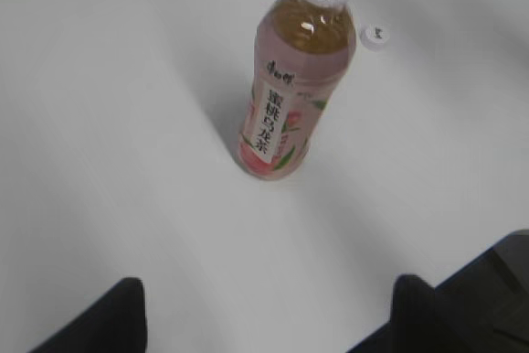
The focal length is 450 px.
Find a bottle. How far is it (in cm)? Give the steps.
Position in the image: (305, 38)
Endpoints: (255, 66), (338, 81)
Size in pixels = sqrt((338 - 255)^2 + (81 - 66)^2) = 84 px
True size ≈ 5.3 cm
Distance = focal length * true size / size in pixels = 450 * 5.3 / 84 = 28.4 cm
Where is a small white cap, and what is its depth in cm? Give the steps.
Position in the image: (374, 36)
Endpoints: (361, 30), (386, 43)
Size in pixels = sqrt((386 - 361)^2 + (43 - 30)^2) = 28 px
True size ≈ 3.1 cm
Distance = focal length * true size / size in pixels = 450 * 3.1 / 28 = 49.8 cm
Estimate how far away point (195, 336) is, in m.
0.346
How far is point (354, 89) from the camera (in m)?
0.463
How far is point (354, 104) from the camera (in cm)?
45.5
